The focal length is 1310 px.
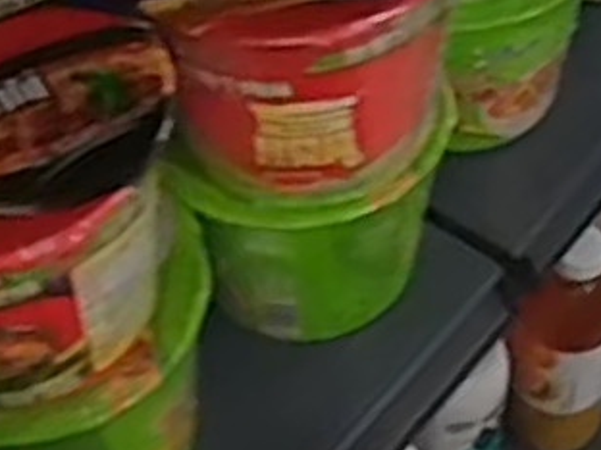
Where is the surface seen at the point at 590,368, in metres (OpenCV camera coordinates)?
(0.220, 0.109, 0.996)

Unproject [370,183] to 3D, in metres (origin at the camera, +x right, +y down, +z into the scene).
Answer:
(0.028, -0.016, 0.513)

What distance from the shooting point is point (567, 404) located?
3.330 feet

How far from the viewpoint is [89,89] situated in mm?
423

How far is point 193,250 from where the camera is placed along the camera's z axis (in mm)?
498

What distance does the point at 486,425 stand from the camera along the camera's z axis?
95.3 cm

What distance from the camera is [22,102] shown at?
42.2 cm

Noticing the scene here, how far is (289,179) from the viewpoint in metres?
0.50

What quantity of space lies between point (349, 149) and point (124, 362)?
0.377 feet

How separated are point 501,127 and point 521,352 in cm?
35.4

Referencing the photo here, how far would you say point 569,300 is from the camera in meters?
0.95

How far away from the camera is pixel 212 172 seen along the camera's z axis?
1.717ft

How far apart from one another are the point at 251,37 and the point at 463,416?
564 mm

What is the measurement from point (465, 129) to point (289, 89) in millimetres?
209

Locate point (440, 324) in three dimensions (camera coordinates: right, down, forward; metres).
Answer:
(0.069, 0.049, 0.652)

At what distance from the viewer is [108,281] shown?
42.6 centimetres
